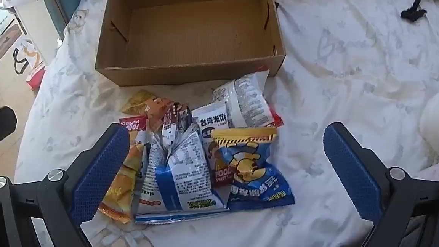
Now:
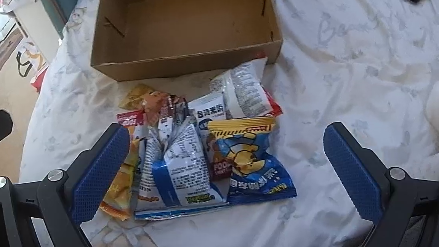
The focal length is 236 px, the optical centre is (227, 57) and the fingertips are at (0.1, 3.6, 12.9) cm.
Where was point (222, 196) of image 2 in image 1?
[223, 202]
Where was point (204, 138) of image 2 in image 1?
[207, 146]
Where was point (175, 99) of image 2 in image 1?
[178, 107]
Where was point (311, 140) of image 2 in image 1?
[309, 151]
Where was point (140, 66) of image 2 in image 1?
[144, 72]
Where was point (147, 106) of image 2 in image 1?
[150, 112]
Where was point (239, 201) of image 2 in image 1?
[238, 208]
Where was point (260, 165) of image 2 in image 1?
[261, 173]
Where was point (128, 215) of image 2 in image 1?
[129, 218]
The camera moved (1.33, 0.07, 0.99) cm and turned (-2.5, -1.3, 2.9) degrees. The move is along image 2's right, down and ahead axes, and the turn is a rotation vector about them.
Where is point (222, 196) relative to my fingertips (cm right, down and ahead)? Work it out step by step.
Same point in image 1: (223, 202)
Lens distortion: too large to triangulate
Estimated depth: about 21.7 cm
Right of the camera: about -0.5 cm
Down from the camera: about 14.6 cm
From the fingertips = (right, down, depth) - fingertips = (-0.5, 14.6, 21.7) - (0.1, 3.6, 12.9) = (-0.6, 11.0, 8.8) cm
Would closing now pinch that exact spot? no
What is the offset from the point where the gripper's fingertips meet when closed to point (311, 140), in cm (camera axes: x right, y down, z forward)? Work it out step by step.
Same point in image 1: (309, 151)
Lens distortion: too large to triangulate
Estimated depth: about 26.5 cm
Right of the camera: about 10.5 cm
Down from the camera: about 10.2 cm
From the fingertips = (right, down, depth) - fingertips = (10.5, 10.2, 26.5) - (0.1, 3.6, 12.9) = (10.4, 6.6, 13.6) cm
Would closing now pinch that exact spot? no
